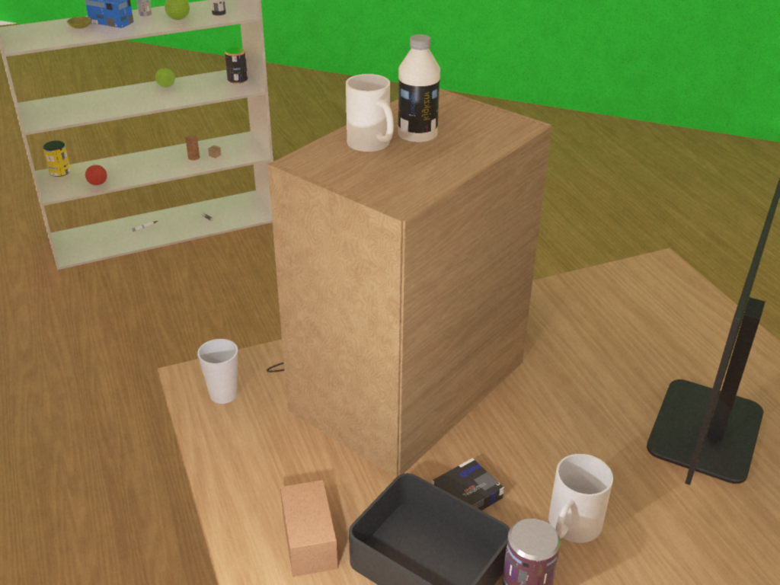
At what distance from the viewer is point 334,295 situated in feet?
4.52

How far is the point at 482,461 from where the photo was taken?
153.3 cm

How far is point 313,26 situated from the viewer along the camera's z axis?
15.038ft

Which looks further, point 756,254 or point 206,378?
point 206,378

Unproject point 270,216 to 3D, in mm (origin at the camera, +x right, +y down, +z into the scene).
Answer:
(-469, -296, 3490)

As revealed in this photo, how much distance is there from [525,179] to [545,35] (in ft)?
9.72

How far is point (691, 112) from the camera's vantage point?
13.582ft

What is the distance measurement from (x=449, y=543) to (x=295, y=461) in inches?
12.09

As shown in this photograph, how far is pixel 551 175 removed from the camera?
3798 mm

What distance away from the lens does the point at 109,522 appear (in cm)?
228.3

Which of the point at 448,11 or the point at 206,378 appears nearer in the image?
the point at 206,378

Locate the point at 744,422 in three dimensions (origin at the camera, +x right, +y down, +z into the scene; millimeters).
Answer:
(636, 233, 1601)

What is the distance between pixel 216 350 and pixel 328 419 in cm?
25.5

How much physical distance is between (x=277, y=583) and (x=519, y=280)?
0.66 meters

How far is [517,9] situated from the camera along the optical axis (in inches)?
163.84

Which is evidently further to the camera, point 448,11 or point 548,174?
point 448,11

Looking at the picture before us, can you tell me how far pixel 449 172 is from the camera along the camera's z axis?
1319 millimetres
